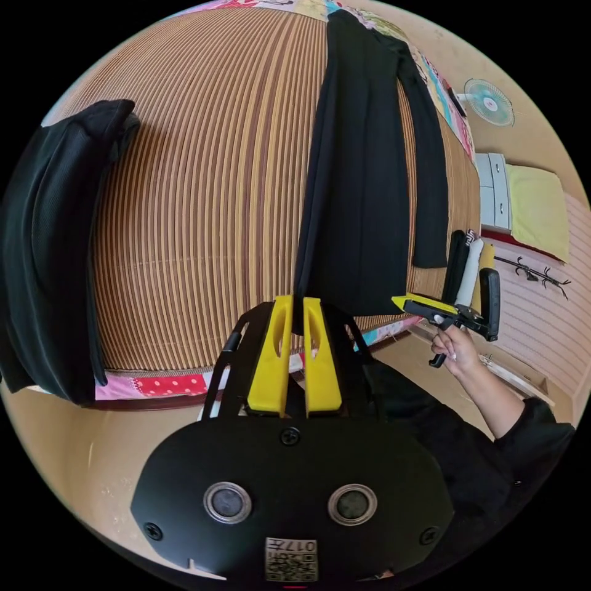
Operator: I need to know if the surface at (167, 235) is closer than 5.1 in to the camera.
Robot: No
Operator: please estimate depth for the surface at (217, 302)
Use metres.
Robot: 0.284 m
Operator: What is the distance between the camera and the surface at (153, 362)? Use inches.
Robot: 10.2 in
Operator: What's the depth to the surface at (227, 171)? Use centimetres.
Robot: 22.2 cm
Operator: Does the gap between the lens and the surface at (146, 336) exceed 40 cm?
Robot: No
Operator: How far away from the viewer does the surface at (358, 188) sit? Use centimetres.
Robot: 30.6 cm
